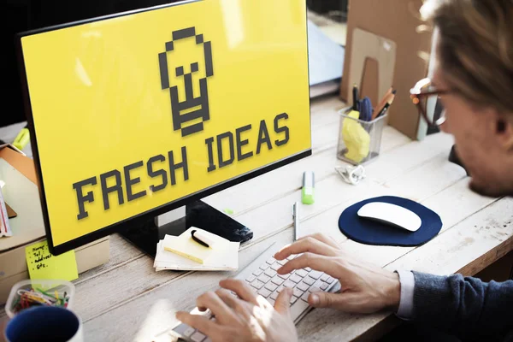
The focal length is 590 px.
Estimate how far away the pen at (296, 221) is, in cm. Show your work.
Opposite edges: (295, 201), (296, 240)
Actual span across the view ≈ 8.3 cm
Span in pixels = √((296 - 295)² + (240 - 201)²) = 39 px
Depth = focal length · actual span / span in pixels = 590 · 8.3 / 39 = 125.6 cm
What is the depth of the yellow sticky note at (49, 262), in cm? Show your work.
Opposite edges: (26, 261), (76, 261)
Actual span across the view ≈ 8.9 cm
Span in pixels = 76 - 26 = 50 px
Depth = focal length · actual span / span in pixels = 590 · 8.9 / 50 = 105.0 cm
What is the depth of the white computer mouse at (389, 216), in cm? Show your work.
Opposite edges: (361, 206), (421, 224)
Actual span across the view ≈ 13.3 cm
Span in pixels = √((421 - 361)² + (224 - 206)²) = 63 px
Depth = focal length · actual span / span in pixels = 590 · 13.3 / 63 = 124.6 cm
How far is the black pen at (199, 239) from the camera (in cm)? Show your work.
Opposite edges: (192, 229), (208, 247)
Actual span across the view ≈ 4.6 cm
Span in pixels = √((208 - 192)² + (247 - 229)²) = 24 px
Depth = focal length · actual span / span in pixels = 590 · 4.6 / 24 = 113.1 cm
